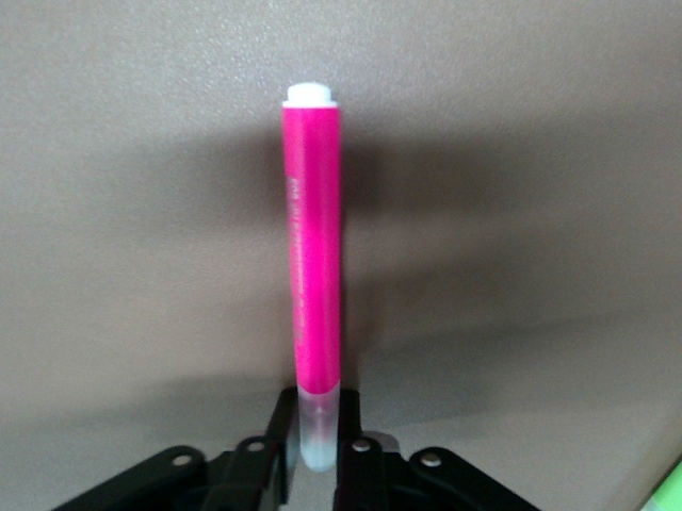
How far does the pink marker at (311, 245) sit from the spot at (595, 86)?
3.7 in
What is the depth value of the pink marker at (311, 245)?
4.6 in
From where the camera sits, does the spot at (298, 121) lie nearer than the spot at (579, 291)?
yes
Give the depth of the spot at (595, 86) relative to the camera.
4.7 in
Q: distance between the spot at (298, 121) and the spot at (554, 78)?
3.0 in
